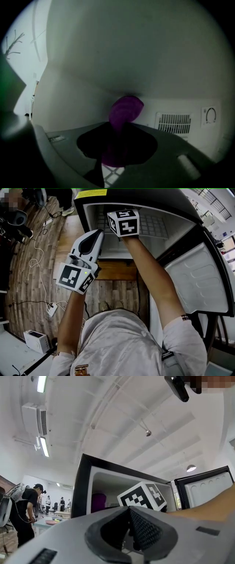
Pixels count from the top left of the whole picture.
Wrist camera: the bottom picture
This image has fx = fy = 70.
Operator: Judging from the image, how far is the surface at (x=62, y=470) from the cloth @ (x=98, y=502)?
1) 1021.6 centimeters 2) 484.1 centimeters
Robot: 2
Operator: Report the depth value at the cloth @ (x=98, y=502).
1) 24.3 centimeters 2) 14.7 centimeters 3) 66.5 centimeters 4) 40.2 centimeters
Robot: 1
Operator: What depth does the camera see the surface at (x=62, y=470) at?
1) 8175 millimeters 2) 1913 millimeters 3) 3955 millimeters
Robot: 3
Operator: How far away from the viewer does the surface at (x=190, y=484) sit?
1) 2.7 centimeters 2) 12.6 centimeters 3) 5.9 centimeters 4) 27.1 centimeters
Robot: 4
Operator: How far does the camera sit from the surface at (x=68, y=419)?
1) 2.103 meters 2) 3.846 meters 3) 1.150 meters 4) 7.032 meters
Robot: 1
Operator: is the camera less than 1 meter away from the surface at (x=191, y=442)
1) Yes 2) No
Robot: 2
